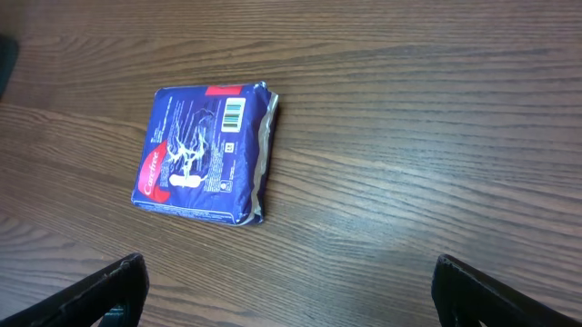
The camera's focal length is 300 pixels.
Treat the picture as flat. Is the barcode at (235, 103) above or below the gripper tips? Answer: above
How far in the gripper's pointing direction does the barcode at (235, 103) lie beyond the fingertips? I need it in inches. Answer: ~7.6 in
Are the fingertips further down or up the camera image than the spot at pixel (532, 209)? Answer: down
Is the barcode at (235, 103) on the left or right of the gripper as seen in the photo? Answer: left
